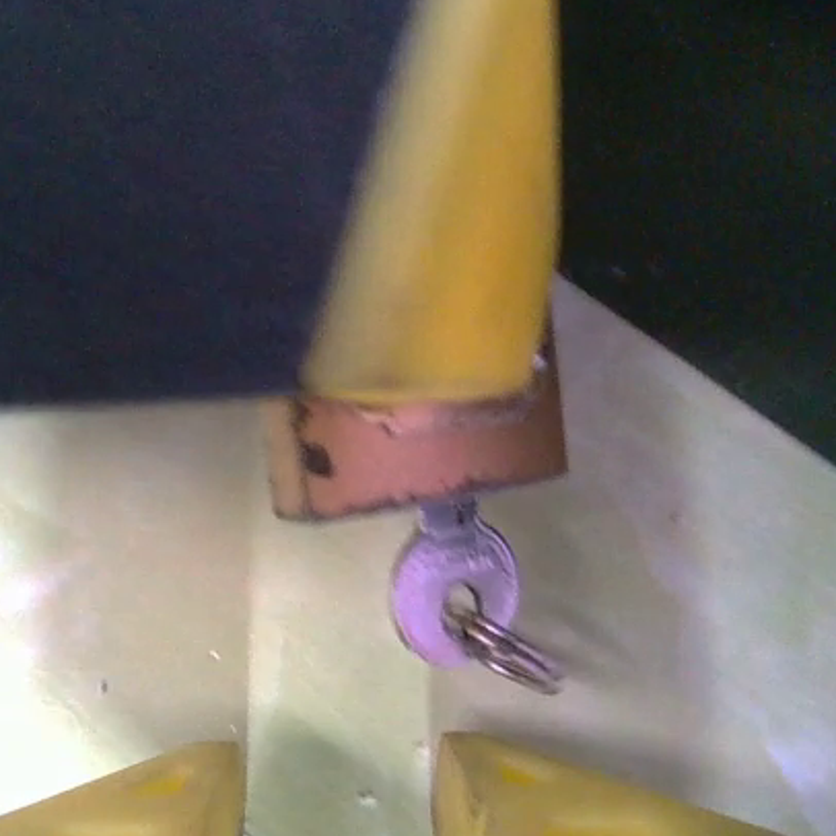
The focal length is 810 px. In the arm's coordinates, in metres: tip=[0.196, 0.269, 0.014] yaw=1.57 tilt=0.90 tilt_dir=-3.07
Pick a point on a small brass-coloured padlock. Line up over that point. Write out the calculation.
Small brass-coloured padlock: at (414, 460)
Where the gripper would land: (346, 780)
Offset right in the image ≈ 0.011 m
Offset up in the image ≈ 0.022 m
Image right, in the arm's axes = (cos(yaw), sin(yaw)) = (cos(1.57), sin(1.57)) = (0.001, 1.000)
Image up, in the arm's axes = (-sin(yaw), cos(yaw)) = (-1.000, 0.001)
Move = offset right · image right + offset up · image up = 0.011 · (0.001, 1.000) + 0.022 · (-1.000, 0.001) = (-0.022, 0.011) m
New position = tip + move = (0.196, 0.269) + (-0.022, 0.011) = (0.174, 0.280) m
Distance to move = √((-0.022)² + 0.011²) = 0.025 m
Lined up before the move (within 0.02 m)? 0.025 ≥ 0.02, so no
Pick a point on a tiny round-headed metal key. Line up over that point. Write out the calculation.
Tiny round-headed metal key: at (449, 581)
Where the gripper would land: (346, 780)
Offset right in the image ≈ 0.014 m
Offset up in the image ≈ 0.021 m
Image right, in the arm's axes = (cos(yaw), sin(yaw)) = (cos(1.57), sin(1.57)) = (0.001, 1.000)
Image up, in the arm's axes = (-sin(yaw), cos(yaw)) = (-1.000, 0.001)
Move = offset right · image right + offset up · image up = 0.014 · (0.001, 1.000) + 0.021 · (-1.000, 0.001) = (-0.021, 0.014) m
New position = tip + move = (0.196, 0.269) + (-0.021, 0.014) = (0.175, 0.283) m
Distance to move = √((-0.021)² + 0.014²) = 0.025 m
Lined up before the move (within 0.02 m)? 0.025 ≥ 0.02, so no
